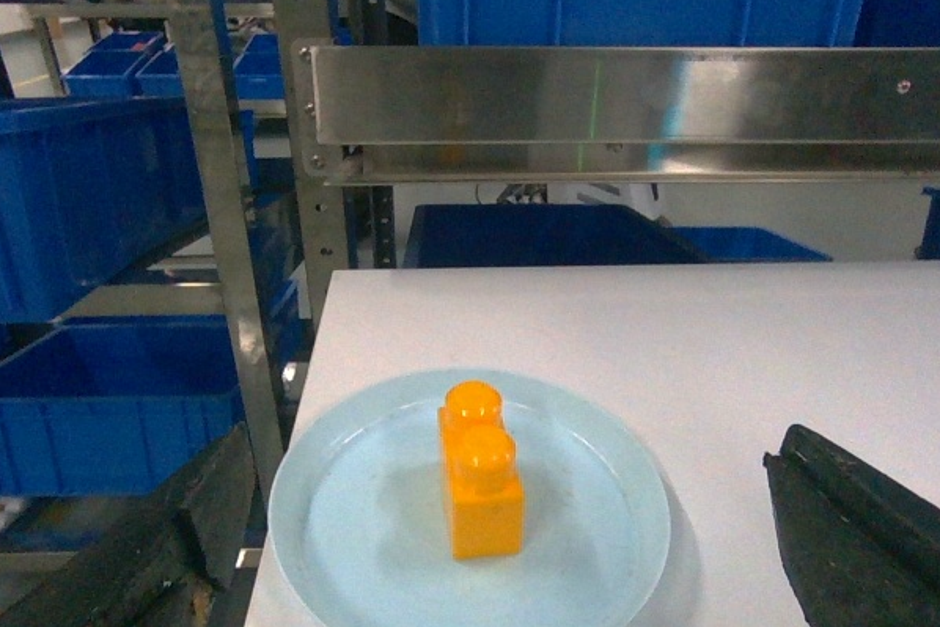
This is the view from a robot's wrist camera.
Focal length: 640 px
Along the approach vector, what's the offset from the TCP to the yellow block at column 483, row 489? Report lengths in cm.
Around 11.2 cm.
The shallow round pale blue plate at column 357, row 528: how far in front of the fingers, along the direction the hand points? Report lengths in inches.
Around 5.0 in.
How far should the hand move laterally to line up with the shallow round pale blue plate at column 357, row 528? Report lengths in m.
Left: 0.050 m.
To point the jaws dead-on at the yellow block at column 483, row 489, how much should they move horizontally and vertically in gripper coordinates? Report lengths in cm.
Right: 0.6 cm / down: 12.1 cm.
